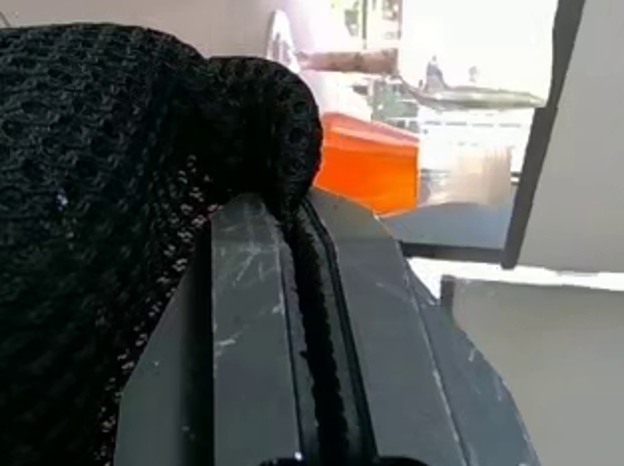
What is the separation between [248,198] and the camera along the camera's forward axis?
9.6cm

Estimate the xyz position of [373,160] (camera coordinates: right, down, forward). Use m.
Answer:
(0.048, -0.059, 0.627)

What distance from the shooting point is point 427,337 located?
0.234 feet

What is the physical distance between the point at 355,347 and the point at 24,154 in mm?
38

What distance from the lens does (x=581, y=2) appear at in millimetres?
927

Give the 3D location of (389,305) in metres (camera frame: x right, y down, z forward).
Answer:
(0.007, 0.006, 0.074)

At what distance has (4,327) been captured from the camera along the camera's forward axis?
67 mm

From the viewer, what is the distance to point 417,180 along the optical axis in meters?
0.64

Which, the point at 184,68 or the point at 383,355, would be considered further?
the point at 184,68

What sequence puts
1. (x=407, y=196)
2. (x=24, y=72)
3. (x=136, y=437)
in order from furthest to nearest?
1. (x=407, y=196)
2. (x=24, y=72)
3. (x=136, y=437)

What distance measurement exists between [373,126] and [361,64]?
0.13 m

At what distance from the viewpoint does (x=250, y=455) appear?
6.0 centimetres

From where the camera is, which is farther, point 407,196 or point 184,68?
point 407,196

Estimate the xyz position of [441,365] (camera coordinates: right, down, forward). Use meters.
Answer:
(0.011, 0.011, 0.069)

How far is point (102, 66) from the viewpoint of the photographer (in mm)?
95

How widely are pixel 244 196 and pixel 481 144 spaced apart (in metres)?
0.56

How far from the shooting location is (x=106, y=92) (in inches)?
3.60

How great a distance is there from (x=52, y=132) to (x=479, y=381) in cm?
4.9

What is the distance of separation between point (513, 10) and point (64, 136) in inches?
18.29

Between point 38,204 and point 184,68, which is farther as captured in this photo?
point 184,68

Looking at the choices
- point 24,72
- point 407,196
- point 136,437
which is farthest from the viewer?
point 407,196

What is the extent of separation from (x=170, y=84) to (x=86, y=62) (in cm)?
1.1

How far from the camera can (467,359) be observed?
0.231ft
